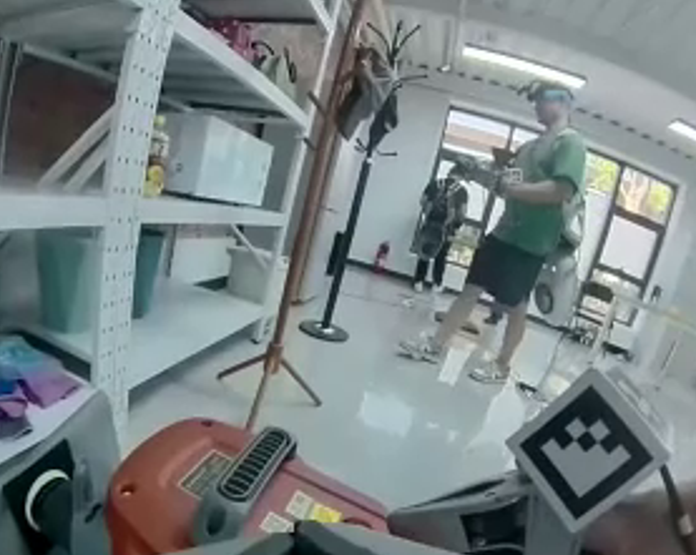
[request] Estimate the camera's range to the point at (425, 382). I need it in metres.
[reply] Approximately 1.838 m
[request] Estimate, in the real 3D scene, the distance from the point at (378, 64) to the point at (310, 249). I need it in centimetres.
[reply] Approximately 149.3 cm
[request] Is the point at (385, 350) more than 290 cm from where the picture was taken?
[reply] No
